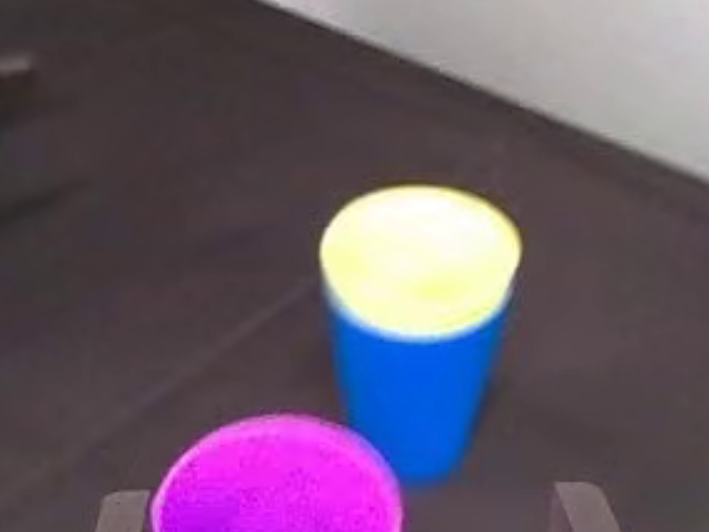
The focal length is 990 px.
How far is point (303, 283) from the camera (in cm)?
45.6
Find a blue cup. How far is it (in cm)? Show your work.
Location: (415, 261)
Edges: (329, 310), (496, 352)
Size in the image = √((496 − 329)² + (352 − 310)²) = 172 px
Physical size ≈ 5.8 cm
Depth = focal length × physical size ÷ size in the image = 990 × 5.8 ÷ 172 = 33.4 cm
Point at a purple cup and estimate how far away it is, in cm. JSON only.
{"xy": [275, 518], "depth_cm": 29.4}
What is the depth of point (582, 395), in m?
0.394
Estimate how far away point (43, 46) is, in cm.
66.3
